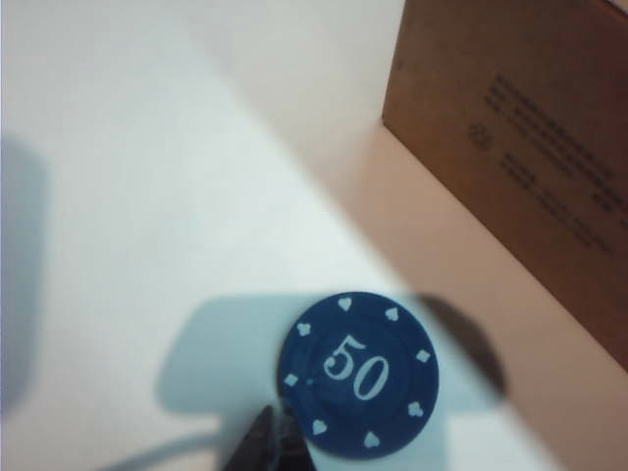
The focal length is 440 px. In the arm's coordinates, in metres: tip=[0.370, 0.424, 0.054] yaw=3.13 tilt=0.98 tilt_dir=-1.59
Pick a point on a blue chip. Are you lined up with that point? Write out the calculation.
Blue chip: at (358, 373)
Going straight down, the gripper lands at: (281, 410)
Offset right in the image ~ 0.018 m
Offset up in the image ~ 0.008 m
Image right, in the arm's axes = (cos(yaw), sin(yaw)) = (cos(3.13), sin(3.13)) = (-1.000, 0.012)
Image up, in the arm's axes = (-sin(yaw), cos(yaw)) = (-0.012, -1.000)
Move = offset right * image right + offset up * image up = 0.018 * (-1.000, 0.012) + 0.008 * (-0.012, -1.000) = (-0.018, -0.008) m
New position = tip + move = (0.370, 0.424) + (-0.018, -0.008) = (0.352, 0.416) m
Length of the move = sqrt((-0.018)**2 + (-0.008)**2) = 0.01970 m
Lined up (within 0.02 m)? 0.01970 < 0.02, so yes
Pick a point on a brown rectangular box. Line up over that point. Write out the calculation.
Brown rectangular box: at (520, 147)
Going straight down, the gripper lands at: (281, 410)
Offset right in the image ~ 0.050 m
Offset up in the image ~ 0.052 m
Image right, in the arm's axes = (cos(yaw), sin(yaw)) = (cos(3.13), sin(3.13)) = (-1.000, 0.012)
Image up, in the arm's axes = (-sin(yaw), cos(yaw)) = (-0.012, -1.000)
Move = offset right * image right + offset up * image up = 0.050 * (-1.000, 0.012) + 0.052 * (-0.012, -1.000) = (-0.051, -0.051) m
New position = tip + move = (0.370, 0.424) + (-0.051, -0.051) = (0.319, 0.373) m
Length of the move = sqrt((-0.051)**2 + (-0.051)**2) = 0.072 m
Lined up before moving (within 0.02 m)? 0.072 >= 0.02, so no
